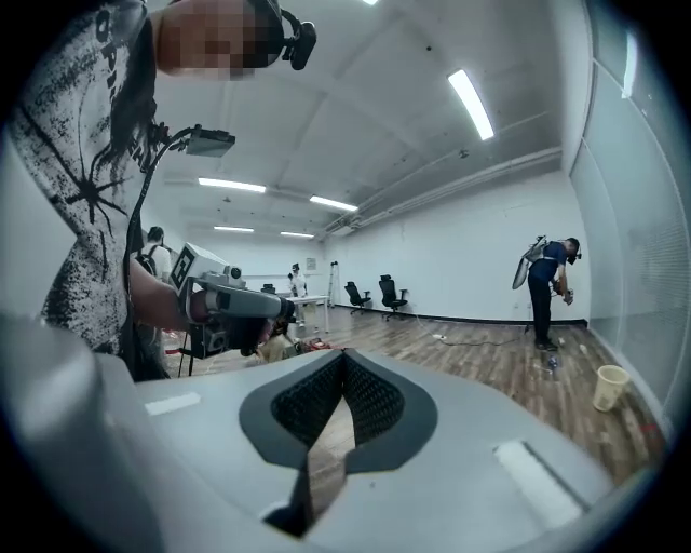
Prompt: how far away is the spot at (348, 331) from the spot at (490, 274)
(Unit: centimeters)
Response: 296.4

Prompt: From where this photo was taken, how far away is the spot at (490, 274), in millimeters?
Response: 2453

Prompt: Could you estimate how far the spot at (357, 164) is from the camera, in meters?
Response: 3.311

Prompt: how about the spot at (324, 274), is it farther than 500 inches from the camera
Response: No

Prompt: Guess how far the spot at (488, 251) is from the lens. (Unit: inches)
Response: 97.7

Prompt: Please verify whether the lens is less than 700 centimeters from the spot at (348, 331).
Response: Yes

